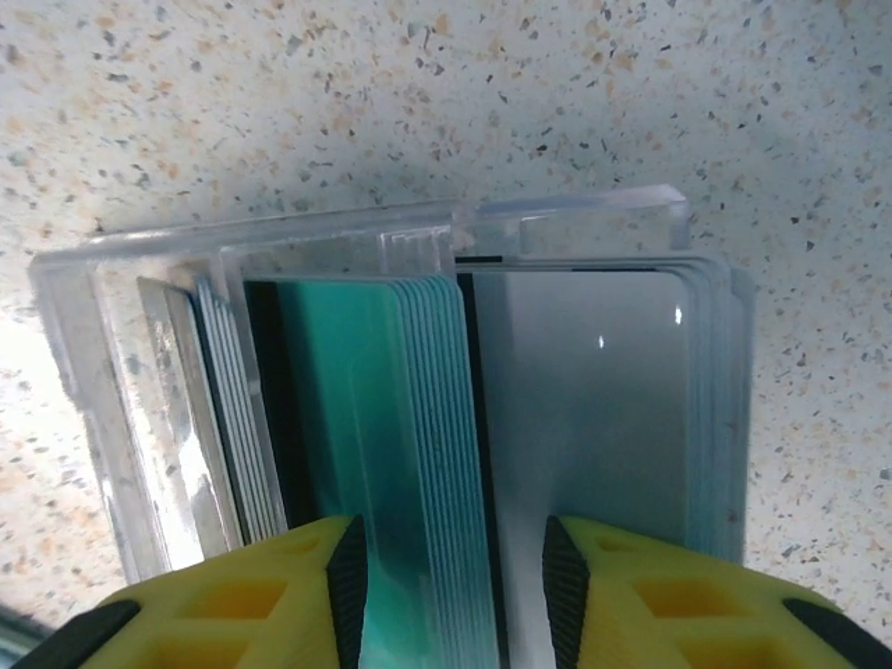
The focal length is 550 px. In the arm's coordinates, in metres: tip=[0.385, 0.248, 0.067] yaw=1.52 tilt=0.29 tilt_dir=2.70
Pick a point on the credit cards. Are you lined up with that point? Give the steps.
Credit cards: pixel (350, 404)
Spot straight below the gripper: (456, 542)
Error right in the picture ≈ -0.017 m
Error up in the picture ≈ 0.024 m
Picture right, in the arm's axes = (cos(yaw), sin(yaw)) = (cos(1.52), sin(1.52)) = (0.051, 0.999)
Picture up, in the arm's axes = (-sin(yaw), cos(yaw)) = (-0.999, 0.051)
Move = error right × picture right + error up × picture up = -0.017 × (0.051, 0.999) + 0.024 × (-0.999, 0.051) = (-0.025, -0.016) m
Target = tip + move = (0.385, 0.248) + (-0.025, -0.016) = (0.360, 0.232) m
Length of the move = √((-0.025)² + (-0.016)²) = 0.030 m
Lined up (within 0.02 m)? 0.030 ≥ 0.02, so no
